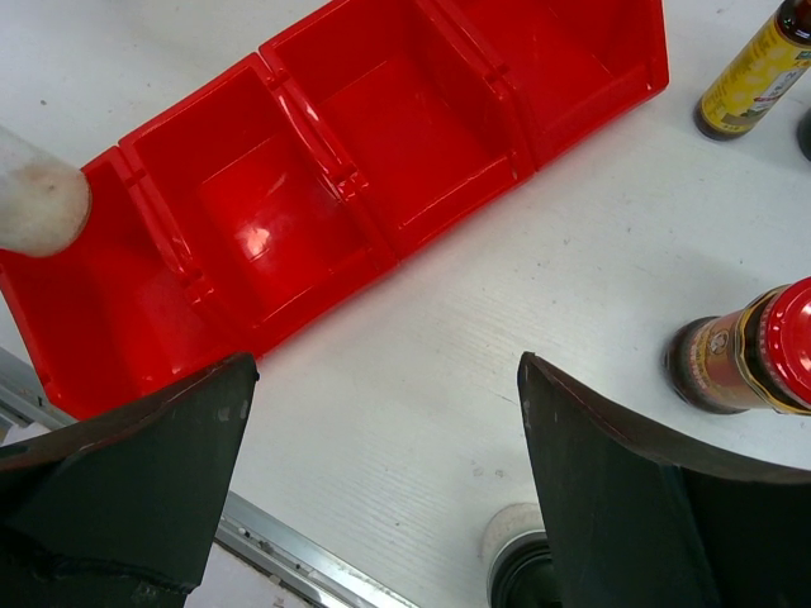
The off-center distance of the bottle located at [776, 57] from the gripper centerline is 23.0 centimeters to the right.
The bottle located at [776, 57] lies ahead of the gripper tips, along the gripper axis, by 22.9 centimeters.
